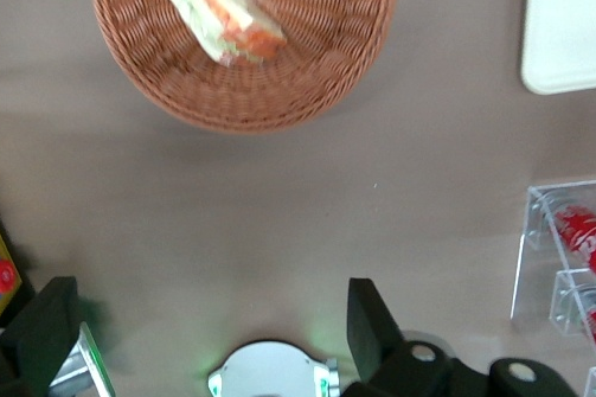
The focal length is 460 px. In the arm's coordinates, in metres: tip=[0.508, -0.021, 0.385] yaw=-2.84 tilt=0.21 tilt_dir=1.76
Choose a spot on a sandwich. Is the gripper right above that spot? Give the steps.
Sandwich: at (222, 1)
Where the gripper would land: (245, 62)
Gap right in the image ≈ -0.017 m
Gap up in the image ≈ 0.073 m
Image right, in the arm's axes = (cos(yaw), sin(yaw)) = (cos(-2.84), sin(-2.84)) = (-0.955, -0.297)
Image up, in the arm's axes = (-sin(yaw), cos(yaw)) = (0.297, -0.955)
Move = gap right × image right + gap up × image up = -0.017 × (-0.955, -0.297) + 0.073 × (0.297, -0.955) = (0.038, -0.065) m
Goal = tip + move = (0.508, -0.021) + (0.038, -0.065) = (0.546, -0.086) m
Distance to move = √(0.038² + (-0.065)²) = 0.075 m
Lined up (within 0.02 m)? 0.075 ≥ 0.02, so no
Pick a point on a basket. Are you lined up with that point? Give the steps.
Basket: at (341, 49)
Where the gripper would land: (245, 62)
Gap right in the image ≈ 0.103 m
Gap up in the image ≈ 0.017 m
Image right, in the arm's axes = (cos(yaw), sin(yaw)) = (cos(-2.84), sin(-2.84)) = (-0.955, -0.297)
Image up, in the arm's axes = (-sin(yaw), cos(yaw)) = (0.297, -0.955)
Move = gap right × image right + gap up × image up = 0.103 × (-0.955, -0.297) + 0.017 × (0.297, -0.955) = (-0.093, -0.047) m
Goal = tip + move = (0.508, -0.021) + (-0.093, -0.047) = (0.415, -0.068) m
Distance to move = √((-0.093)² + (-0.047)²) = 0.104 m
Lined up (within 0.02 m)? 0.104 ≥ 0.02, so no
